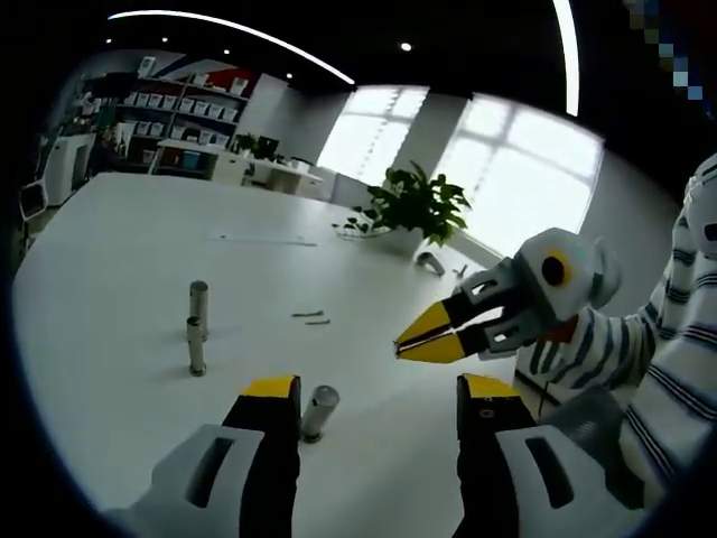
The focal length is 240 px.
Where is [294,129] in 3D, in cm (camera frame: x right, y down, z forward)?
(-191.6, -341.5, 463.1)

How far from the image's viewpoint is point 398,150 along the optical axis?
2.880 m

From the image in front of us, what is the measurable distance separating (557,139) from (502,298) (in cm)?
278.3

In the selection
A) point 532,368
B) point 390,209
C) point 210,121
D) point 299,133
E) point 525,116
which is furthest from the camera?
point 299,133

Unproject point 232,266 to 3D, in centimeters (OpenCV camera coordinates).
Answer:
(-23.9, -1.2, 34.6)

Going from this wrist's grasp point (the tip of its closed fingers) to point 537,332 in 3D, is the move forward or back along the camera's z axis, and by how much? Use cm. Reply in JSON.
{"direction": "forward", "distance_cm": 4.3}

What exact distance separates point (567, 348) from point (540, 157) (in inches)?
102.91

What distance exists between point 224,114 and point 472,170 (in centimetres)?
467.2

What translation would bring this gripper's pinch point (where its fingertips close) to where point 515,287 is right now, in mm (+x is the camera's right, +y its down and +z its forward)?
(119, -46, 64)

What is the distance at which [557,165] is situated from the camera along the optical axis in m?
1.720

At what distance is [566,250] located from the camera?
12.8 centimetres

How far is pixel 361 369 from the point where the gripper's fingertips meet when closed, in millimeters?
177

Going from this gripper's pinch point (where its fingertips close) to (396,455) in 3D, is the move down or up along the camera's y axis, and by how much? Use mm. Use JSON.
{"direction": "down", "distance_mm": 119}

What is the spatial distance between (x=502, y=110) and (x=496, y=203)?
4.021 ft

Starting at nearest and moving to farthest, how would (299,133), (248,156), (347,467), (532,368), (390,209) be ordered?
1. (347,467)
2. (532,368)
3. (390,209)
4. (248,156)
5. (299,133)

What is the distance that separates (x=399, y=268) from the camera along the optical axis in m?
0.750

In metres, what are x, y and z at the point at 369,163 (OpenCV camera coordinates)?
(-0.087, -1.677, 3.328)

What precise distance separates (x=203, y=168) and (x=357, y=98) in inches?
127.34

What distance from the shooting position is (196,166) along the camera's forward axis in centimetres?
322.0

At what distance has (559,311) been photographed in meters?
0.138

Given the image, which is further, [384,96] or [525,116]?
[384,96]

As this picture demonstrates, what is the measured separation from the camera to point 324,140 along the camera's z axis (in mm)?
3976

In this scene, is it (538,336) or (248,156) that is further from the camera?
(248,156)

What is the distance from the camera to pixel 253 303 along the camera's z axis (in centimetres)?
29.6

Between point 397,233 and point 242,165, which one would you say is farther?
point 242,165

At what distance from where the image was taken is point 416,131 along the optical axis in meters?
2.692

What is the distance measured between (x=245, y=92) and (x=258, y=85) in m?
0.335
